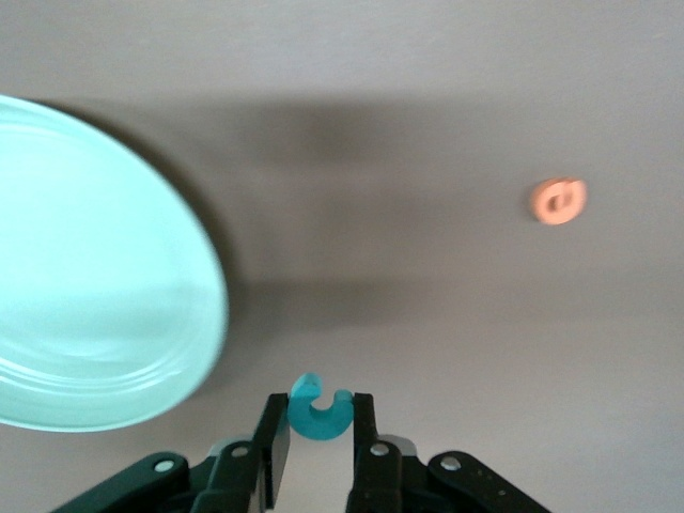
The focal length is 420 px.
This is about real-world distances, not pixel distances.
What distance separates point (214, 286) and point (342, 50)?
136mm

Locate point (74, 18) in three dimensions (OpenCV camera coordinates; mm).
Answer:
(-121, -109, 184)

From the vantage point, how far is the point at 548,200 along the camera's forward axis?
0.754 ft

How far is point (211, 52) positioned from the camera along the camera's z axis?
0.193 m

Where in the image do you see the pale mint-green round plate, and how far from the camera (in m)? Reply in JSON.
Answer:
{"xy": [97, 310], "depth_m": 0.243}

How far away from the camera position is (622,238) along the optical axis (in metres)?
0.247

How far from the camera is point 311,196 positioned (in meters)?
0.225

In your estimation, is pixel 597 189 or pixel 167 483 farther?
pixel 597 189

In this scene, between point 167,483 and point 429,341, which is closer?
point 167,483

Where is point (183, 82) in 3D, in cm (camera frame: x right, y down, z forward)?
(-7.8, -8.6, 19.8)

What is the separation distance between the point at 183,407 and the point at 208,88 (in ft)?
0.689

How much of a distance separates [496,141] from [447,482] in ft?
0.572

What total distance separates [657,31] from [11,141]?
12.44 inches

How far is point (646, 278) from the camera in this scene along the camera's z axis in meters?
0.260

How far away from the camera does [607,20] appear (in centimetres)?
19.6

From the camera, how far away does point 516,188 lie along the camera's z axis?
0.230 metres

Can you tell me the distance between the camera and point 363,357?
0.275m

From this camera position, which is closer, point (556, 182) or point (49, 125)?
point (49, 125)
